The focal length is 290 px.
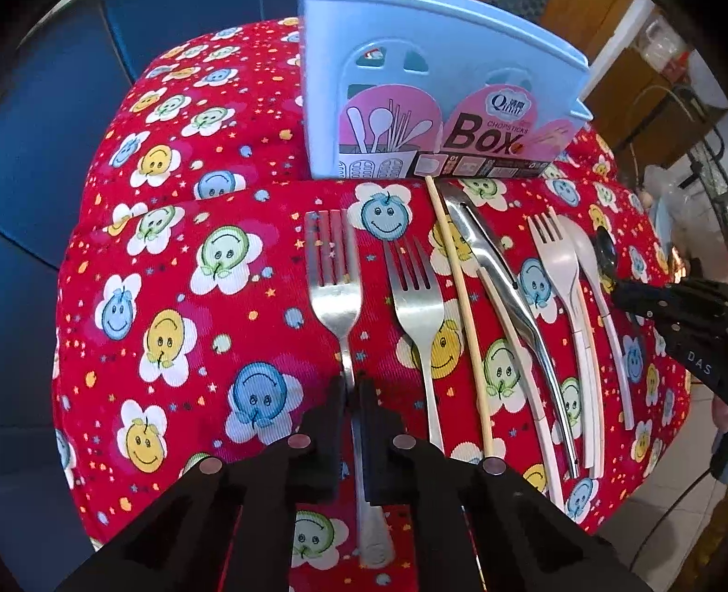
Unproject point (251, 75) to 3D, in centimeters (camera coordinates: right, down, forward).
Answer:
(-9.6, -19.6, 18.4)

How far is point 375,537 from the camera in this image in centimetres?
9.9

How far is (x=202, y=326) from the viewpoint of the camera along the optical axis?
12.2 cm

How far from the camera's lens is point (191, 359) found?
11.7cm

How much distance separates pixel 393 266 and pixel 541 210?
0.125 metres

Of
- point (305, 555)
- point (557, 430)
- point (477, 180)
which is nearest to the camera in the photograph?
point (305, 555)

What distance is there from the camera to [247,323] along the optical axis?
0.411 feet

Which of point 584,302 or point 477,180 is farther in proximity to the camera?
point 477,180

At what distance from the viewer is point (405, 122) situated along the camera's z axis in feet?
0.396

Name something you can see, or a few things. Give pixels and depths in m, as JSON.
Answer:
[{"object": "steel knife", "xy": [496, 276], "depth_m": 0.143}]

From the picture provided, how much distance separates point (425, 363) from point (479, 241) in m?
0.074

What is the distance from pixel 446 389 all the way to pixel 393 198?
0.345 feet

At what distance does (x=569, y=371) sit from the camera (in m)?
0.136

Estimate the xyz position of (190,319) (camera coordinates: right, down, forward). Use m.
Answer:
(-0.085, 0.011, 0.121)

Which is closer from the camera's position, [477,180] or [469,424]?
[469,424]

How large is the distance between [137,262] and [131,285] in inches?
0.55

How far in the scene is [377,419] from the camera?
0.088m

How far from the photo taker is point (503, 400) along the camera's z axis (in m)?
0.128
